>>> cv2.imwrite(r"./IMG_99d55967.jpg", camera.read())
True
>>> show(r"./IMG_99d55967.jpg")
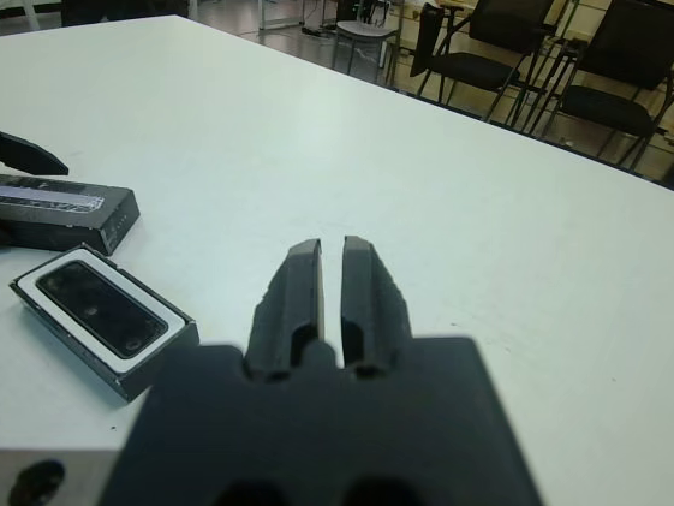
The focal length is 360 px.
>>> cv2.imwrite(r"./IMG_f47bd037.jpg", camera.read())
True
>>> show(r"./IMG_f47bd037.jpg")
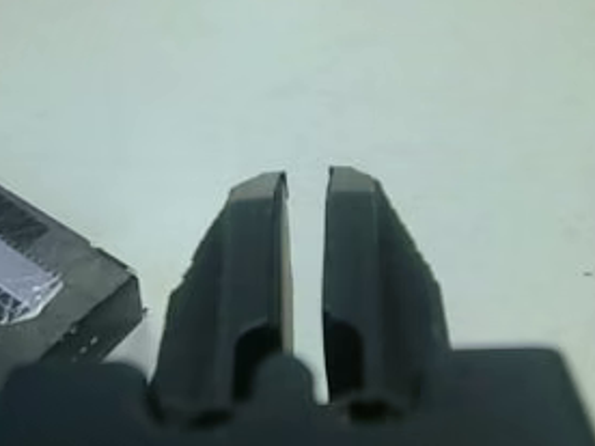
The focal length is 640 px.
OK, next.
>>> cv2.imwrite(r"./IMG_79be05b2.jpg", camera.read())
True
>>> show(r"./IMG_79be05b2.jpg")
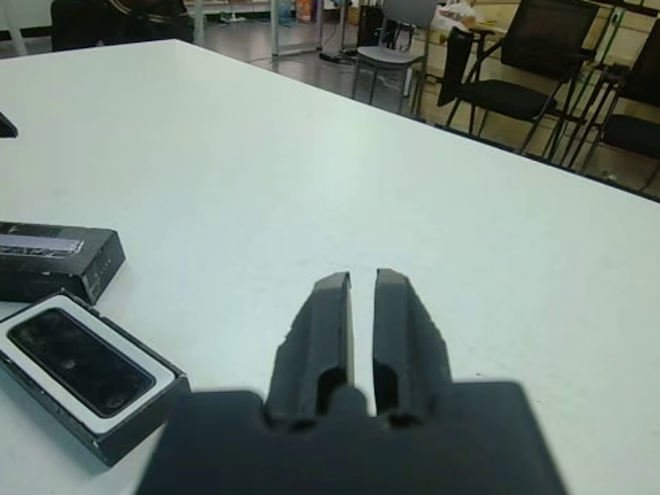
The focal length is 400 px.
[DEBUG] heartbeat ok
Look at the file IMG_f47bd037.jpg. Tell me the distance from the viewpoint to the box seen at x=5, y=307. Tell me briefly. Around 7.4 inches.
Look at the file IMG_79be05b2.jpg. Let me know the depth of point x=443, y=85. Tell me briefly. 93.6 inches or so.
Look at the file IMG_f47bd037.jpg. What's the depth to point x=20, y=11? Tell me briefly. Close to 13.4 inches.
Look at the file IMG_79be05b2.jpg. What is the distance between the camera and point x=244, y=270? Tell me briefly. 12.3 inches from the camera.
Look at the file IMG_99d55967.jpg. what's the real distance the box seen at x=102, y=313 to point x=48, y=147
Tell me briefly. About 10.6 inches.
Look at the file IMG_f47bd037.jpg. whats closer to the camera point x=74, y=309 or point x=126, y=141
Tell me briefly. Looks like point x=74, y=309.
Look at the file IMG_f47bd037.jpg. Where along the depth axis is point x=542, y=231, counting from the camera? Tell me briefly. Somewhere near 10.2 inches.
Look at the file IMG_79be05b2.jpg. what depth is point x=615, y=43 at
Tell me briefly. Estimated at 81.5 inches.
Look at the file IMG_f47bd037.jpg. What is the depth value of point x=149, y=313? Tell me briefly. It's 8.5 inches away.
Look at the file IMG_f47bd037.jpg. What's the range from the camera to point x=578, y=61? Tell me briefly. Maybe 13.9 inches.
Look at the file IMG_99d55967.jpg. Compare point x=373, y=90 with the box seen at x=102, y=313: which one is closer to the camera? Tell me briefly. The nearer one is the box seen at x=102, y=313.
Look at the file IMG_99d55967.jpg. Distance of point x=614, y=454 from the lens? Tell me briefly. It's roughly 7.8 inches from the lens.
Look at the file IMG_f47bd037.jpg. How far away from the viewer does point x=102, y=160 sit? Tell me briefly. The camera is 10.5 inches from point x=102, y=160.
